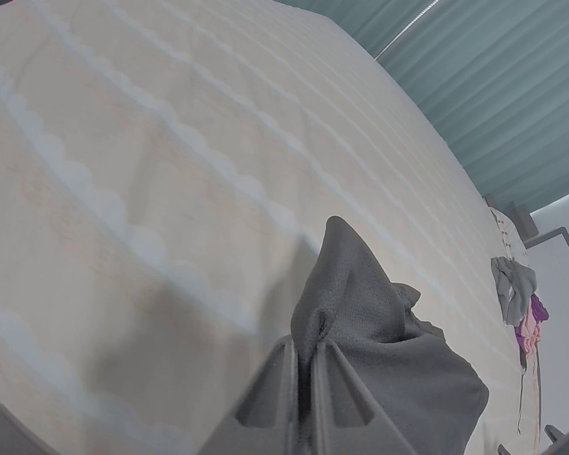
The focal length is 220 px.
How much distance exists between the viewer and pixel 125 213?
0.355 ft

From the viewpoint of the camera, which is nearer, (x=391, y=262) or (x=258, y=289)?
(x=258, y=289)

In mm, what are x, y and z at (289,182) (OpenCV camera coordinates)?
(4, -38, 185)

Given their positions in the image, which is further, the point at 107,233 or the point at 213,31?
the point at 213,31

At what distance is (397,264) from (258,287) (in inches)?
6.53

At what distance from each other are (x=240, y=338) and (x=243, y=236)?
0.061 metres

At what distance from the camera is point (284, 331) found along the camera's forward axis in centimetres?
12.9

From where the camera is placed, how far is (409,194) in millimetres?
321

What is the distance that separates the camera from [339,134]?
0.271 meters

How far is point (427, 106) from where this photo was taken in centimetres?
117.6

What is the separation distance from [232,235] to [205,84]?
14.6 cm

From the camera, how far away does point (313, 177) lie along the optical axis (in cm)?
20.3

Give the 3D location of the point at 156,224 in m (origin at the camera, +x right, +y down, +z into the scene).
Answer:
(-0.071, -0.001, 0.116)

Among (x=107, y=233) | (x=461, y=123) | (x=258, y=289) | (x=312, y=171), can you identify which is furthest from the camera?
(x=461, y=123)

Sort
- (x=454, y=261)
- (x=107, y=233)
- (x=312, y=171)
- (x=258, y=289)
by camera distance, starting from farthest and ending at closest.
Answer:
(x=454, y=261) → (x=312, y=171) → (x=258, y=289) → (x=107, y=233)

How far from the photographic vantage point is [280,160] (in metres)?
0.189

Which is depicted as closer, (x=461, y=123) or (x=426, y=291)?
(x=426, y=291)

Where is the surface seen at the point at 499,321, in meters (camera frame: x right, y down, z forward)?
(0.545, 0.246, 0.395)

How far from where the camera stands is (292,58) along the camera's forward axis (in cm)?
30.7

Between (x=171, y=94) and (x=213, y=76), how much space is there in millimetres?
57

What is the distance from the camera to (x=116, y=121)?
12.1cm

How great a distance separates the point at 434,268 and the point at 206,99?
0.340 meters

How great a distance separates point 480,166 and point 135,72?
75.77 inches
